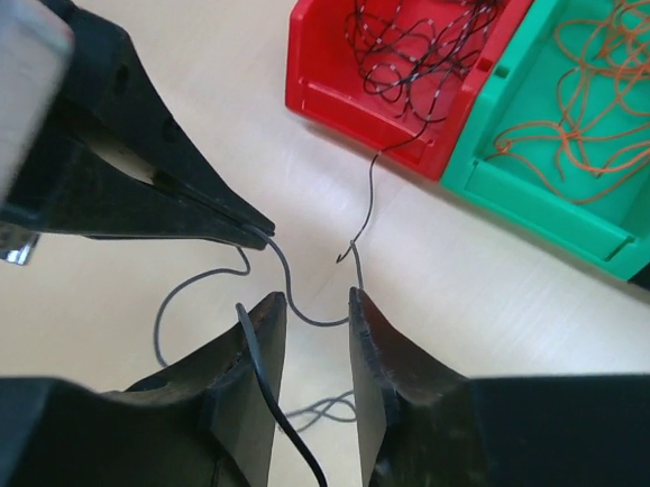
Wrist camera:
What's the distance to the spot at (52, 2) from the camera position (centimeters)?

The camera is 10.0 centimeters from the spot at (52, 2).

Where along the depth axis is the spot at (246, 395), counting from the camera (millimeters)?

It's roughly 81 millimeters from the lens.

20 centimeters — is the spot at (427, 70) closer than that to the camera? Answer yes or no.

no

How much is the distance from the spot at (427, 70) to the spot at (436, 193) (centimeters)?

About 9.1 centimeters, straight-line.

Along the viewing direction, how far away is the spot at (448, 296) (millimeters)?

About 296 millimeters.

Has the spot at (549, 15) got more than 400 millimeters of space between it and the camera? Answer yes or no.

no

